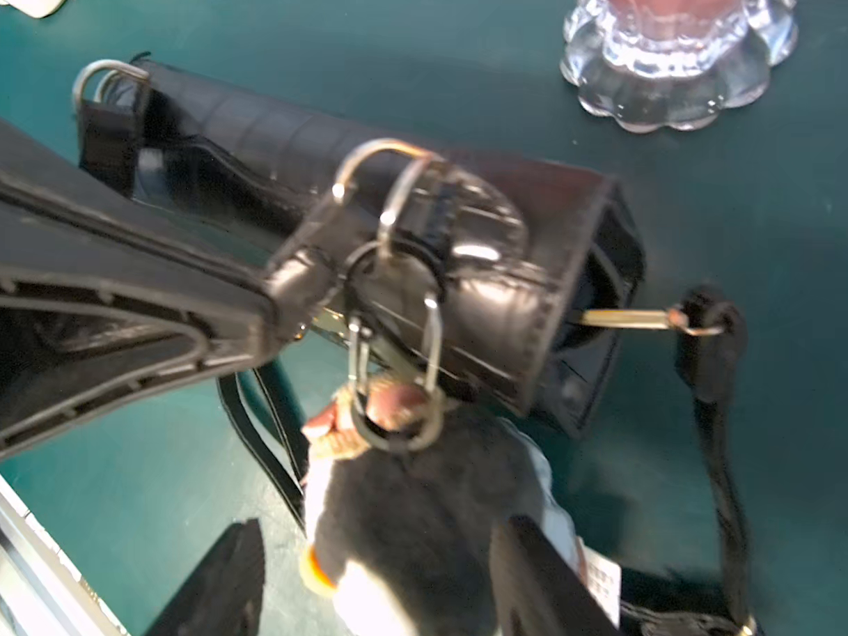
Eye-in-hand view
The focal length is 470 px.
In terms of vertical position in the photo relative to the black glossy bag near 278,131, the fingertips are further down.
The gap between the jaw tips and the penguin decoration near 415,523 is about 1.0 inches.
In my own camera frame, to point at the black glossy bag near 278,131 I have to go up.
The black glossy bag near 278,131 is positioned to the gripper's left.
